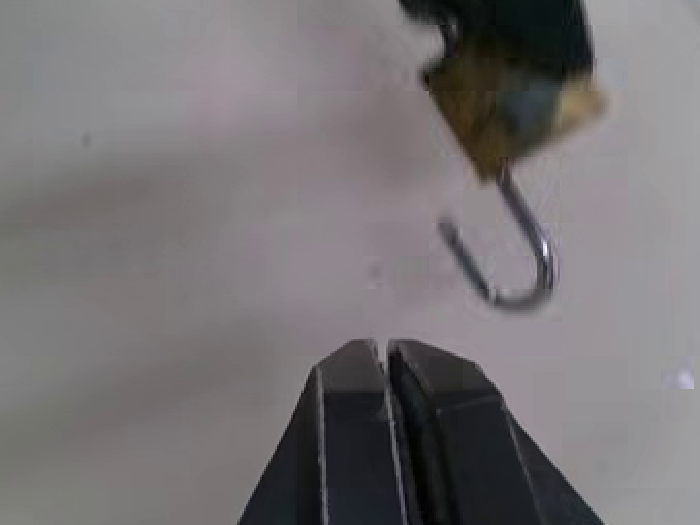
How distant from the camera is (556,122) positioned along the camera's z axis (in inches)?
5.83

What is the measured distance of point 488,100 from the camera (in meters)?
0.148

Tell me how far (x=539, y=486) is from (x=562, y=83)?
0.093 m

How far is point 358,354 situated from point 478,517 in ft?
0.084

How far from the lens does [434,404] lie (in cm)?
7.5

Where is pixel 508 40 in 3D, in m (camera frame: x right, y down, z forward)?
(0.026, -0.037, 0.140)

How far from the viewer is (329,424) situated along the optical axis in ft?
0.239

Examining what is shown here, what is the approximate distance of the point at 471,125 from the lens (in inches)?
5.94

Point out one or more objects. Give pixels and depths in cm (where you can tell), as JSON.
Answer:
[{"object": "brass padlock", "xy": [515, 102], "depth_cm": 14.7}, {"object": "shackle", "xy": [504, 261]}]

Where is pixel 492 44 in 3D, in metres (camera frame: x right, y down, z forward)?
(0.024, -0.036, 0.142)

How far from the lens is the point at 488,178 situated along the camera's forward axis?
0.505ft

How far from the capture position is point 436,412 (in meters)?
0.074

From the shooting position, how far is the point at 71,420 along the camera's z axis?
0.474 feet
